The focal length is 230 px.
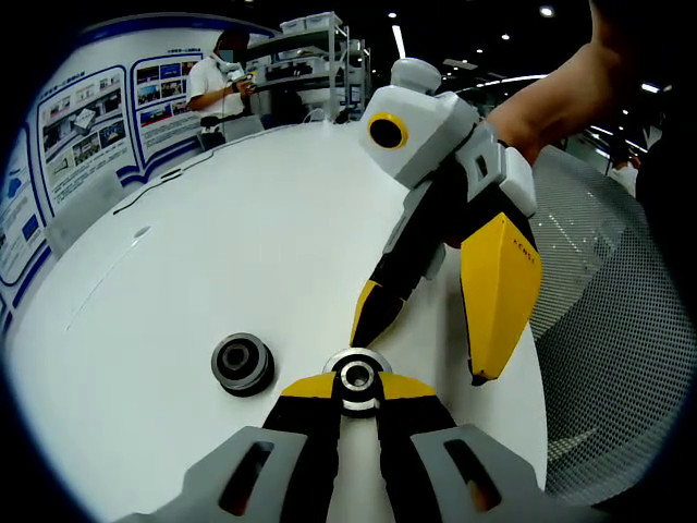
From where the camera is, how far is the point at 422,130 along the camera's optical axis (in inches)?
4.63

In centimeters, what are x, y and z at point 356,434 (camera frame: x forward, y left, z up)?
(10.8, -0.2, -9.7)

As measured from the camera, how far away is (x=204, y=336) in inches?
6.12

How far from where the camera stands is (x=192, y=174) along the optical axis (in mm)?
571

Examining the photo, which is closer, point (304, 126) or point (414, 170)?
point (414, 170)

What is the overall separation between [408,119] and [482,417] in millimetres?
194

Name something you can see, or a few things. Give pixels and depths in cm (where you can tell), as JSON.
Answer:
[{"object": "black rubber ring", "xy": [241, 364]}, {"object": "small metal wheel", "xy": [357, 376], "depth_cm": 12.4}]

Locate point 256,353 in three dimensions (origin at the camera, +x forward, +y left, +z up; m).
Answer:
(0.130, 0.062, -0.055)

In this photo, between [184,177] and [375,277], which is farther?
[184,177]

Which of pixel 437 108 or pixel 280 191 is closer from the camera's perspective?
pixel 437 108

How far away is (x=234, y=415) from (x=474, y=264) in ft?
0.52

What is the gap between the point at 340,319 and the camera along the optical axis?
0.17 metres

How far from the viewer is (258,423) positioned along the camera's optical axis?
10.9 centimetres

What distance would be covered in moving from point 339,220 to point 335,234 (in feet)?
0.10

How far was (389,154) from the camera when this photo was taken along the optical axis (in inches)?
5.65

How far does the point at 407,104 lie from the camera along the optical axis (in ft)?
0.36

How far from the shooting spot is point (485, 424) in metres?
0.10

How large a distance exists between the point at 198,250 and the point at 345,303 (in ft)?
0.68
